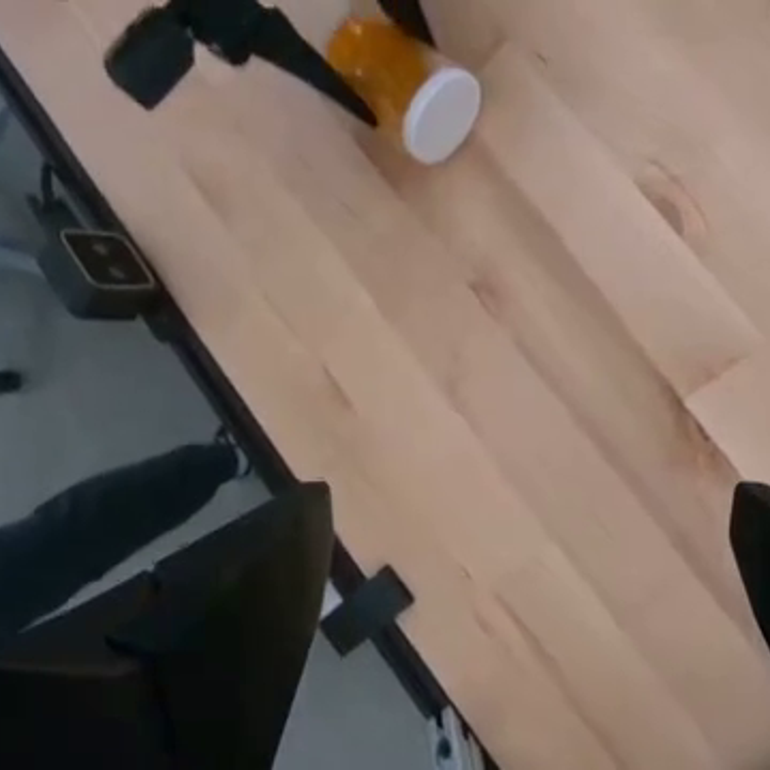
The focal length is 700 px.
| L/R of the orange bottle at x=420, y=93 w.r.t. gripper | left |
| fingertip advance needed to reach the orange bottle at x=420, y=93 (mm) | 242 |
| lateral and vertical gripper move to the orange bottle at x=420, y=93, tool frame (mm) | 34 to the left; 71 up |
